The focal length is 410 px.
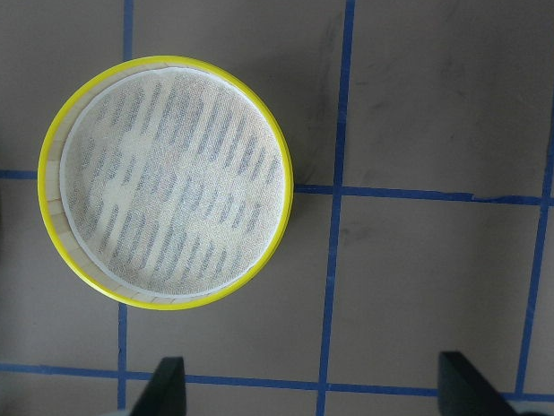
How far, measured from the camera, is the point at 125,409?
0.515m

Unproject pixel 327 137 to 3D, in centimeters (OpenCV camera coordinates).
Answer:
(5.7, -7.9, 46.6)

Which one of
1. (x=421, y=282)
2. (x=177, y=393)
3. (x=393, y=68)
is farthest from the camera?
(x=421, y=282)

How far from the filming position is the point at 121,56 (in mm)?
462

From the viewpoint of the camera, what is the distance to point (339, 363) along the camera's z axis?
500mm

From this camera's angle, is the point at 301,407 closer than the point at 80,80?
No

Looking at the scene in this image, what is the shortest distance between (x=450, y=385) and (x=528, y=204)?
0.413 m

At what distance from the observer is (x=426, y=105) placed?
0.459 metres

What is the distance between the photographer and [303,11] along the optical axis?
45.1 cm

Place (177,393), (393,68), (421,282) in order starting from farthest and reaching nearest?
(421,282) → (393,68) → (177,393)

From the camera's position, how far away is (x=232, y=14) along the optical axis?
0.453 m

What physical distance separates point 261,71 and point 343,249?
0.223 meters

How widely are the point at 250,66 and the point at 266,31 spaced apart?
0.041 metres

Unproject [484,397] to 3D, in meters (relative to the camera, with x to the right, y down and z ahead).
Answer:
(0.057, 0.052, 0.113)

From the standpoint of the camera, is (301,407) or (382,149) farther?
(301,407)

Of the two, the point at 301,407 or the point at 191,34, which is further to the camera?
the point at 301,407

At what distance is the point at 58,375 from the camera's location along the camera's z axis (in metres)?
0.512

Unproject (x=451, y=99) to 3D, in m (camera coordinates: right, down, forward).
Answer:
(0.194, -0.120, 0.458)

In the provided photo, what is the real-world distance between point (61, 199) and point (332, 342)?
0.335 meters

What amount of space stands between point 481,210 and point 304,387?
0.976 ft

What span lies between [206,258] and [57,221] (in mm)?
140

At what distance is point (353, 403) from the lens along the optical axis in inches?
19.91

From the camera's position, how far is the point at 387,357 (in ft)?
1.631
